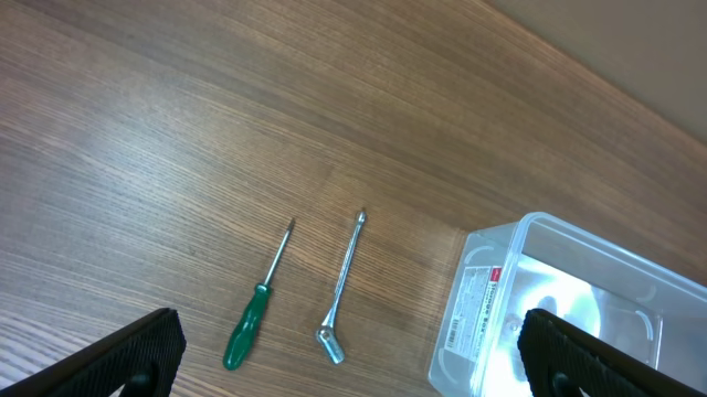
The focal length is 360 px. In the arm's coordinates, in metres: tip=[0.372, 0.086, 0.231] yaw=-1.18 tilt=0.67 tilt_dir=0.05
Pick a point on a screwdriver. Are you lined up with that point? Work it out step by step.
Screwdriver: at (241, 340)
Going straight down, the gripper lands at: (283, 278)
Offset right in the picture ≈ -0.034 m
Offset up in the picture ≈ -0.052 m
Picture right, in the arm's axes = (cos(yaw), sin(yaw)) = (cos(-1.18), sin(-1.18)) = (0.381, -0.925)
Picture up, in the arm's axes = (-sin(yaw), cos(yaw)) = (0.925, 0.381)
Move = offset right × picture right + offset up × picture up = -0.034 × (0.381, -0.925) + (-0.052) × (0.925, 0.381) = (-0.061, 0.012) m
Goal = tip + move = (0.372, 0.086) + (-0.061, 0.012) = (0.311, 0.098) m
Distance to move = √((-0.061)² + 0.012²) = 0.062 m
Lined up (within 0.02 m)? 0.062 ≥ 0.02, so no
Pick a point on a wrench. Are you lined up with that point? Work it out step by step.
Wrench: at (325, 335)
Going straight down, the gripper lands at: (283, 278)
Offset right in the picture ≈ 0.039 m
Offset up in the picture ≈ -0.052 m
Picture right, in the arm's axes = (cos(yaw), sin(yaw)) = (cos(-1.18), sin(-1.18)) = (0.381, -0.925)
Picture up, in the arm's axes = (-sin(yaw), cos(yaw)) = (0.925, 0.381)
Move = offset right × picture right + offset up × picture up = 0.039 × (0.381, -0.925) + (-0.052) × (0.925, 0.381) = (-0.033, -0.056) m
Goal = tip + move = (0.372, 0.086) + (-0.033, -0.056) = (0.339, 0.030) m
Distance to move = √((-0.033)² + (-0.056)²) = 0.065 m
Lined up (within 0.02 m)? 0.065 ≥ 0.02, so no
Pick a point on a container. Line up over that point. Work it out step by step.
Container: at (536, 264)
Going straight down, the gripper lands at: (283, 278)
Offset right in the picture ≈ 0.280 m
Offset up in the picture ≈ 0.015 m
Picture right, in the arm's axes = (cos(yaw), sin(yaw)) = (cos(-1.18), sin(-1.18)) = (0.381, -0.925)
Picture up, in the arm's axes = (-sin(yaw), cos(yaw)) = (0.925, 0.381)
Move = offset right × picture right + offset up × picture up = 0.280 × (0.381, -0.925) + 0.015 × (0.925, 0.381) = (0.121, -0.253) m
Goal = tip + move = (0.372, 0.086) + (0.121, -0.253) = (0.493, -0.167) m
Distance to move = √(0.121² + (-0.253)²) = 0.280 m
Lined up already (within 0.02 m)? 0.280 ≥ 0.02, so no
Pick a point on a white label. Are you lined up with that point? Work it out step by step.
White label: at (479, 279)
Going straight down, the gripper lands at: (283, 278)
Offset right in the picture ≈ 0.169 m
Offset up in the picture ≈ 0.001 m
Picture right, in the arm's axes = (cos(yaw), sin(yaw)) = (cos(-1.18), sin(-1.18)) = (0.381, -0.925)
Picture up, in the arm's axes = (-sin(yaw), cos(yaw)) = (0.925, 0.381)
Move = offset right × picture right + offset up × picture up = 0.169 × (0.381, -0.925) + 0.001 × (0.925, 0.381) = (0.065, -0.156) m
Goal = tip + move = (0.372, 0.086) + (0.065, -0.156) = (0.437, -0.070) m
Distance to move = √(0.065² + (-0.156)²) = 0.169 m
Lined up (within 0.02 m)? 0.169 ≥ 0.02, so no
